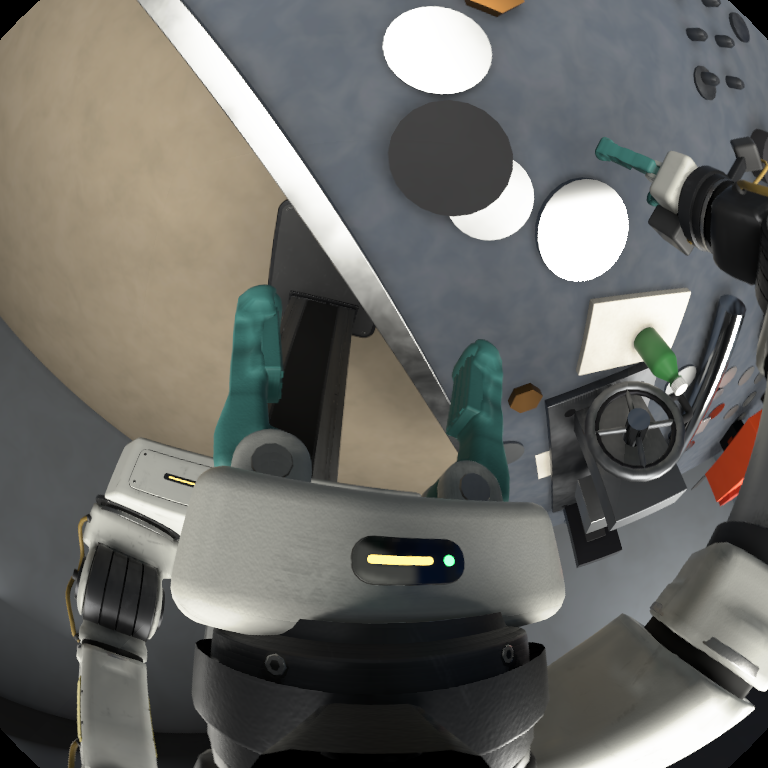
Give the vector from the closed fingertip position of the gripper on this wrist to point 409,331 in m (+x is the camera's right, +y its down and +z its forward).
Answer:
(0.040, -0.054, 0.316)

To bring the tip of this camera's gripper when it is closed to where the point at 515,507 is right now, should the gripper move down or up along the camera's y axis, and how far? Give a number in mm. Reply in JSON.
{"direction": "down", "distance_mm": 46}

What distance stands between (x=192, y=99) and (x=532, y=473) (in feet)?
5.53

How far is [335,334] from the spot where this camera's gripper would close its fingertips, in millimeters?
803

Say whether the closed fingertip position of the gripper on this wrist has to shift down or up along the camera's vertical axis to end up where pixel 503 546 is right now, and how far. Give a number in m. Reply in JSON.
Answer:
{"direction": "down", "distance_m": 0.050}

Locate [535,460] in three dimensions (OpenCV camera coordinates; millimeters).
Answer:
(407, 206, 751)

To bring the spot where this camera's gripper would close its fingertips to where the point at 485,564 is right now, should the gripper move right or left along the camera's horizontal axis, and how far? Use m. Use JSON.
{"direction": "right", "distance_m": 0.021}

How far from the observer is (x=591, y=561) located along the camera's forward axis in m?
0.83

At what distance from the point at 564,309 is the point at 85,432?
3.15 meters

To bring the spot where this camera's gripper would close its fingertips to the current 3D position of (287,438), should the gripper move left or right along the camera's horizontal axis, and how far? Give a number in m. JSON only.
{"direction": "left", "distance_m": 0.018}

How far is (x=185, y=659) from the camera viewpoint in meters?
1.61

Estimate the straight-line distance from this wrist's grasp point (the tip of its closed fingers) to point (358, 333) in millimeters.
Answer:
1007

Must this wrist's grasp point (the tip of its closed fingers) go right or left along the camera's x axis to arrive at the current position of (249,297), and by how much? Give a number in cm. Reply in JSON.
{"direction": "left", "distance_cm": 4.1}

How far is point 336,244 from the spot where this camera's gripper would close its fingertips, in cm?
26.8

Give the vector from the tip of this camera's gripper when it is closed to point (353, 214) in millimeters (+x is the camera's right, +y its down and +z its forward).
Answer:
(-32, -177, 203)

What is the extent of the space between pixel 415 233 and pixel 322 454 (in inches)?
18.28

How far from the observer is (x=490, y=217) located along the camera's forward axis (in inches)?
12.43

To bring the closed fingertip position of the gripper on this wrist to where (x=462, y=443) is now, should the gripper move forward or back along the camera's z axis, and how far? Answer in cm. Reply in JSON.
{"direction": "back", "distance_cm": 2.2}

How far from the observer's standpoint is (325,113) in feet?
0.77

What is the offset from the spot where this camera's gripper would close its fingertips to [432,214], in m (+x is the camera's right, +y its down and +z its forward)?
(0.061, -0.178, 0.203)
